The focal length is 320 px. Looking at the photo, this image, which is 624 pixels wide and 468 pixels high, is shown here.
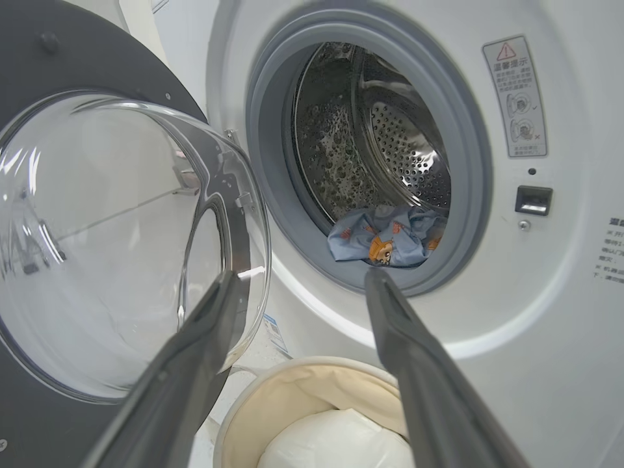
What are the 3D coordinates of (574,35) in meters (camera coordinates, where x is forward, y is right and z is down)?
(0.171, 0.144, -0.109)

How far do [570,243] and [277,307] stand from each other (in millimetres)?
502

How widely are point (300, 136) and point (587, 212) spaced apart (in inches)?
15.17

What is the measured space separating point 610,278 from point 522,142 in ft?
0.357

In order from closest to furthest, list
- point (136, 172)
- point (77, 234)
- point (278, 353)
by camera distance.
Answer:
point (77, 234), point (136, 172), point (278, 353)

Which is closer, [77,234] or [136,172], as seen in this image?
[77,234]

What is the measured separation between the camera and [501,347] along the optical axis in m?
0.300

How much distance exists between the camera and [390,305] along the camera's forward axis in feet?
0.261

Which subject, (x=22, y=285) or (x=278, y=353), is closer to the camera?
(x=22, y=285)

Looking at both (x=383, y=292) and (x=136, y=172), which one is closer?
(x=383, y=292)

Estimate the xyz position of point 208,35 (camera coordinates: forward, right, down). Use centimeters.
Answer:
(38.4, -12.7, -24.5)

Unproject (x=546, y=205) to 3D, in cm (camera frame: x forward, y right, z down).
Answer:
(23.6, 17.2, -2.1)

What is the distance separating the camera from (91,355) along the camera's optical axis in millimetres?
230

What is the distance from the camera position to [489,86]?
0.749 feet

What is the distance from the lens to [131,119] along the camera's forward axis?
0.880ft

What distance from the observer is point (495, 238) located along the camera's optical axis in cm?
27.8

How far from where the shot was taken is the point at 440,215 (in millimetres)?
435

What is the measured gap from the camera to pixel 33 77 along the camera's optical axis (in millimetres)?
208

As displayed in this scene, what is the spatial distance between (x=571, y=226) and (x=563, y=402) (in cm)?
16.6

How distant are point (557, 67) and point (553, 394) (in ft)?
0.873

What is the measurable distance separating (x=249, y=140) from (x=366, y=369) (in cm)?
36.4

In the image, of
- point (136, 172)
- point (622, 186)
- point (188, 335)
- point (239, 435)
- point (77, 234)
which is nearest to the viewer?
point (188, 335)

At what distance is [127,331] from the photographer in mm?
254
